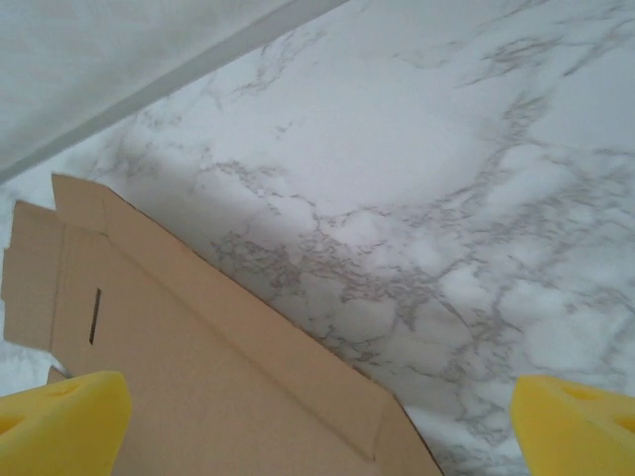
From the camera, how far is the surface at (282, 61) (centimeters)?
25.6 centimeters
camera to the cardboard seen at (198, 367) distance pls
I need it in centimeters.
27.1 centimeters
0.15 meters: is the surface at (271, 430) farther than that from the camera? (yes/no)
Yes
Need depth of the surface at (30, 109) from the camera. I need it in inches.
15.4 inches
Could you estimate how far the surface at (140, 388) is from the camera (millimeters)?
314 millimeters
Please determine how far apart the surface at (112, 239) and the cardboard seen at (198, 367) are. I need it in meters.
0.141 meters
